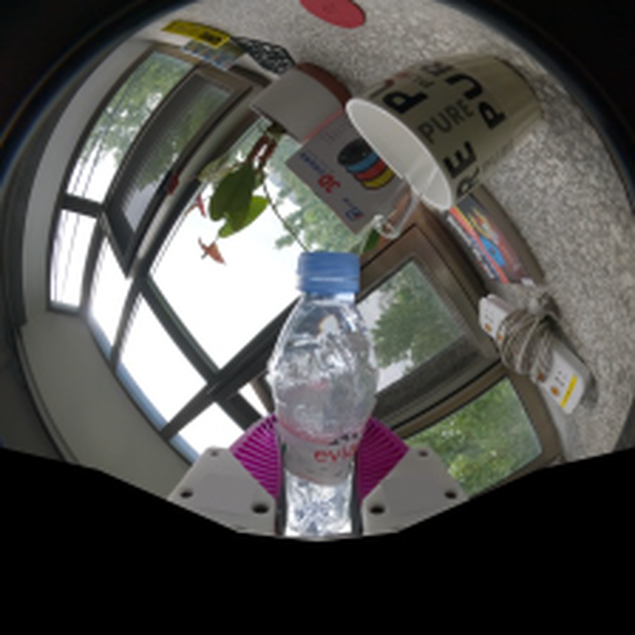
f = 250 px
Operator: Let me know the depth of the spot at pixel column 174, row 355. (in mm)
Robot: 1200 mm
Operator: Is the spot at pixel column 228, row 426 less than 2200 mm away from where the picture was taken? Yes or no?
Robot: yes
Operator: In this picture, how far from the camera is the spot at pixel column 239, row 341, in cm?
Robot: 102.4 cm
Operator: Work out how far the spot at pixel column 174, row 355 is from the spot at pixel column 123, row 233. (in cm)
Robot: 75.8 cm
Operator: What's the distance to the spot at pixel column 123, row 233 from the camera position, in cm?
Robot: 97.8 cm
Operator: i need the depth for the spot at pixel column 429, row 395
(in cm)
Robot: 78.0 cm
